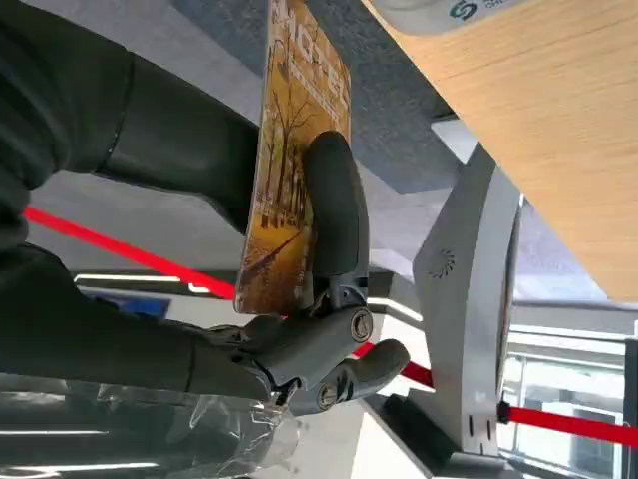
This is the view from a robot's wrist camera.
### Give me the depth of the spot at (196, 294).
Approx. 6.09 m

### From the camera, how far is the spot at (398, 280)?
Approx. 3.53 m

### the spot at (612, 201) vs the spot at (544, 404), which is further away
The spot at (544, 404)

